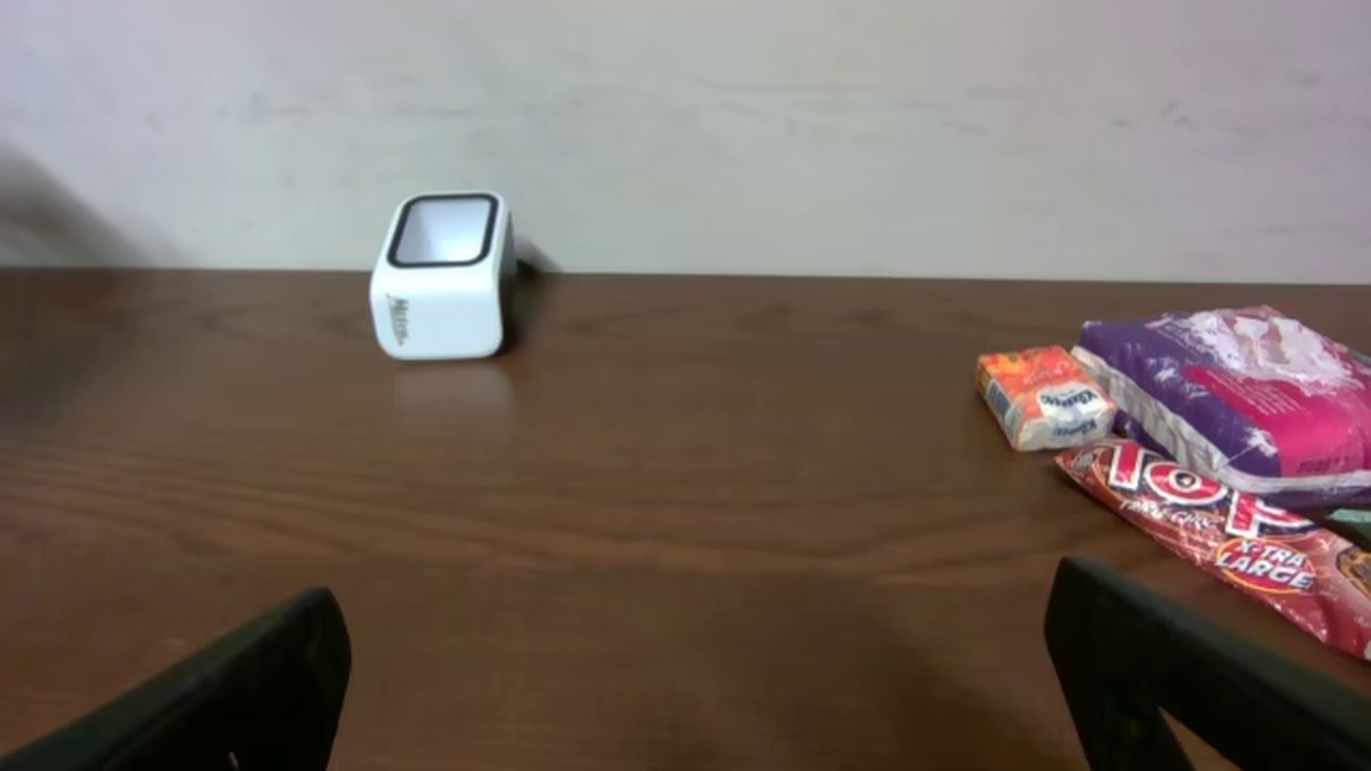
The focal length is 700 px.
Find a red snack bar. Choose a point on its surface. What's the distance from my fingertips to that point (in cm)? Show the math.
Where the fingertips would meet: at (677, 637), depth: about 9.5 cm
Red snack bar: at (1292, 566), depth: about 29.4 cm
Forward = object depth - fingertip depth = 29.4 - 9.5 = 19.9 cm
Right of the fingertips: about 26.2 cm
Down from the fingertips: about 4.4 cm
Distance = sqrt(forward^2 + right^2 + down^2) = sqrt(19.9^2 + 26.2^2 + 4.4^2) = 33.2 cm
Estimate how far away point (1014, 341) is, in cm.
50.0
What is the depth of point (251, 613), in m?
0.305
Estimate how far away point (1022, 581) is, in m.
0.311
